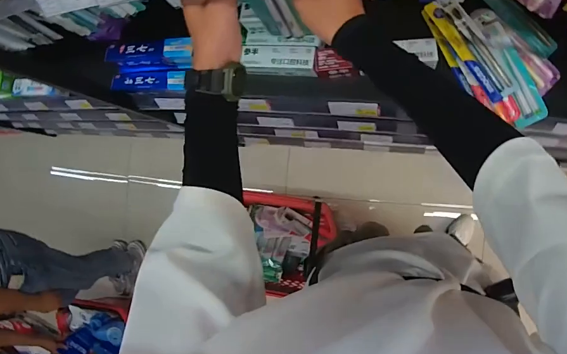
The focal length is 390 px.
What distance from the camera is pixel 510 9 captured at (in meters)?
0.646

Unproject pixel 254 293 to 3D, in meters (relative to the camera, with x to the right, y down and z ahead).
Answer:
(-0.036, 0.132, 0.435)

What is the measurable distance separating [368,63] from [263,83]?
0.214m

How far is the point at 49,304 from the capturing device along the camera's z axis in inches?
40.86

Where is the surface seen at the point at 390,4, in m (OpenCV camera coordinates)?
(0.197, -0.334, 0.680)

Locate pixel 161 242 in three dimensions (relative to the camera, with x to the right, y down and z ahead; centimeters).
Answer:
(-13.7, 7.2, 41.8)

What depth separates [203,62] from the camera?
0.388 metres

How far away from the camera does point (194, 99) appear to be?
399mm

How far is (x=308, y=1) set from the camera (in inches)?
13.70

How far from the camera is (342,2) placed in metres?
0.344

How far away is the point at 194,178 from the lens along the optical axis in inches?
16.80

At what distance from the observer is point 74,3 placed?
14.19 inches

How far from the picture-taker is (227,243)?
0.403 meters
